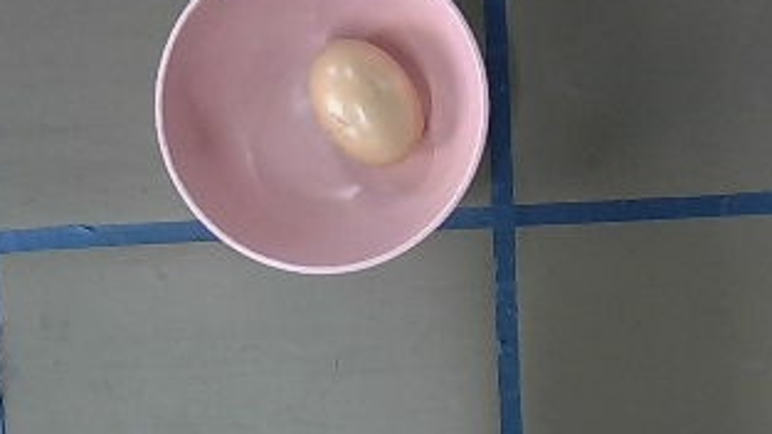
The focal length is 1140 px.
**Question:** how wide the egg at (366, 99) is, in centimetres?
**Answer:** 6 cm

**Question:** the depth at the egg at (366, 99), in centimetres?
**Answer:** 48 cm

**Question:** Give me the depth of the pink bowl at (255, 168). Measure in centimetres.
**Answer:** 51 cm

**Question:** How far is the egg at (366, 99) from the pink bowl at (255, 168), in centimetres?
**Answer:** 6 cm

